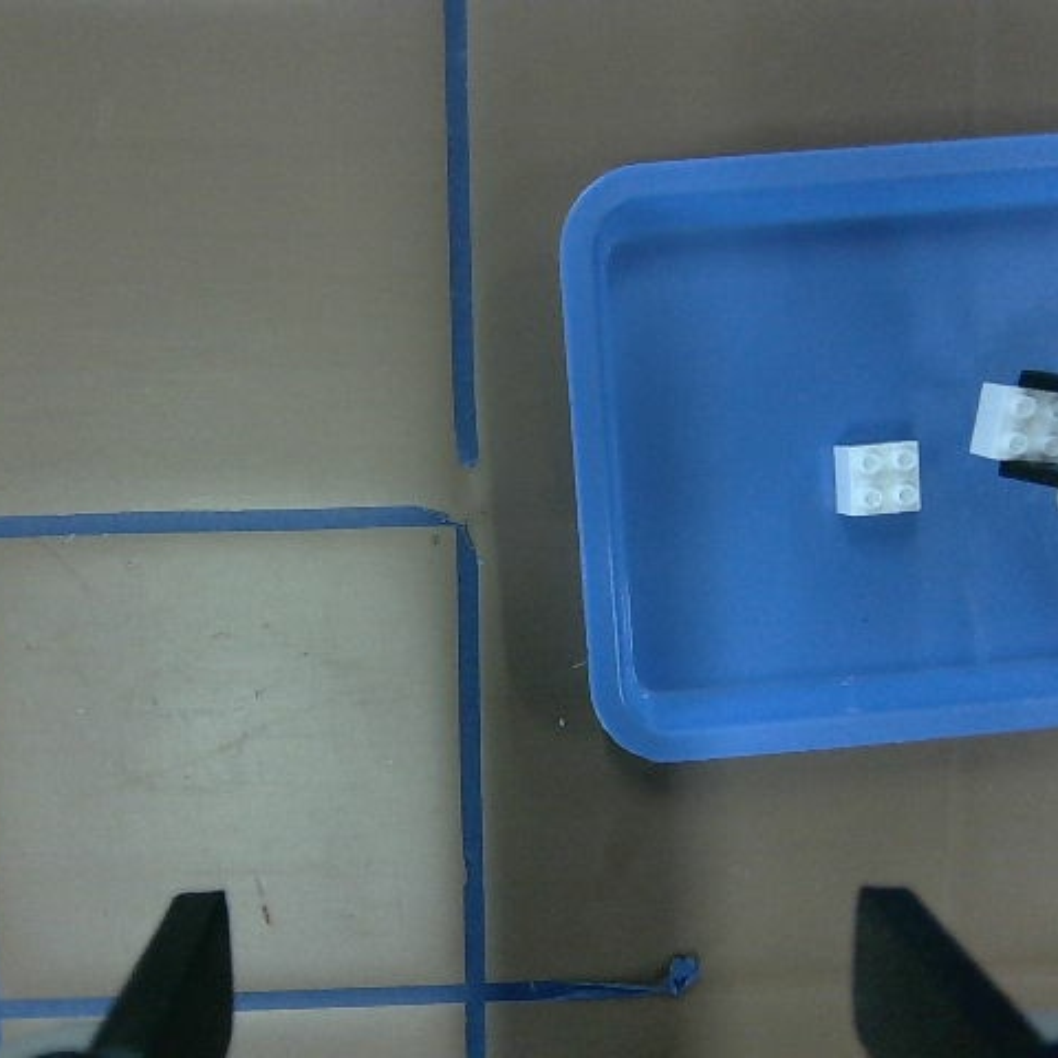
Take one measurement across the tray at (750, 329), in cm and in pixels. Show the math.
Physical span: about 26.6 cm
Opposite edges: (859, 148), (902, 741)
Span in the image = sqrt((902 - 859)^2 + (741 - 148)^2) = 595 px
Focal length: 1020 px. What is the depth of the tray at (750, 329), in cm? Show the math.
Depth = focal length * physical span / span in the image = 1020 * 26.6 / 595 = 45.6 cm
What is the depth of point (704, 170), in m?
0.442
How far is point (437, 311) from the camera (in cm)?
47.4
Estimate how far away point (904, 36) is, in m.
0.466
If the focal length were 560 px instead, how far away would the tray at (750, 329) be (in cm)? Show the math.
Depth = focal length * physical span / span in the image = 560 * 26.6 / 595 = 25.0 cm
